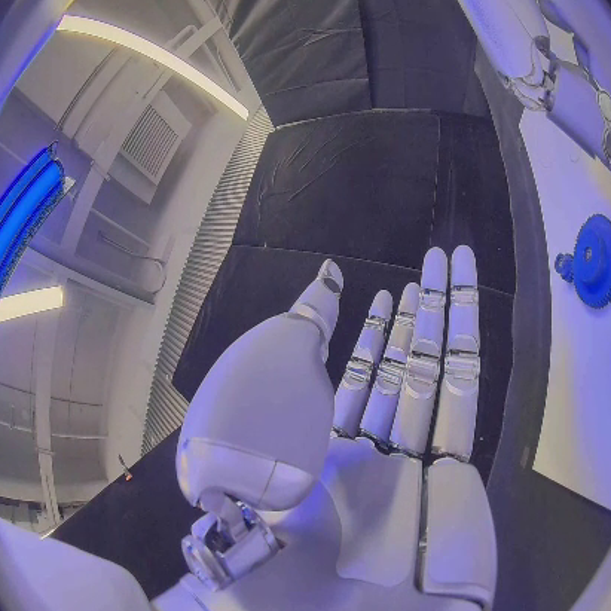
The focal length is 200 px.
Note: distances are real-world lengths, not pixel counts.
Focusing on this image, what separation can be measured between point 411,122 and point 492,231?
0.640 metres

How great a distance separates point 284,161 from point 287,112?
1.284 feet

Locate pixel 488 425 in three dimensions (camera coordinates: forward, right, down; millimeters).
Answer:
(409, 552, 286)

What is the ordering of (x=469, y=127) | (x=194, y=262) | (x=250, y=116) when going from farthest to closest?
(x=250, y=116), (x=194, y=262), (x=469, y=127)

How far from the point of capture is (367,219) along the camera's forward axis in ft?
2.515

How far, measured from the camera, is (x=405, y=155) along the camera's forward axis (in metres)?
0.771

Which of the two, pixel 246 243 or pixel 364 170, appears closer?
pixel 364 170

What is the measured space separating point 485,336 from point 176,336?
64.56 inches

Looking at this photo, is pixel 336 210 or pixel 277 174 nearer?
pixel 336 210

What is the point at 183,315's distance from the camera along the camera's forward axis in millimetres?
1238

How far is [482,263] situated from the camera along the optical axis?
0.522 meters

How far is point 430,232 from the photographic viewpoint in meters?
0.635

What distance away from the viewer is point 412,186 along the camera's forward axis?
71.3 centimetres

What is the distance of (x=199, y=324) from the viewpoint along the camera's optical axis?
1.014 m

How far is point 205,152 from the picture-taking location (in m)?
1.635

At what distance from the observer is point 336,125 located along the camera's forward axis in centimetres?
102.2

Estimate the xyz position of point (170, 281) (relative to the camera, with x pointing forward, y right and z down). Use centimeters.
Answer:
(142.2, -108.7, -16.4)

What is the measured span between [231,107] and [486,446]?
2624mm

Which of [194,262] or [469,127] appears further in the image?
[194,262]

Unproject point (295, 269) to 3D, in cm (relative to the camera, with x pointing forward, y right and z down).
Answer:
(86.0, -4.5, -12.3)

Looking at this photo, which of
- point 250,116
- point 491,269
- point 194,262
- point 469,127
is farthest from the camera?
point 250,116

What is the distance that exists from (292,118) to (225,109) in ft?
3.805

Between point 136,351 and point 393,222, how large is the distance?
1909 mm
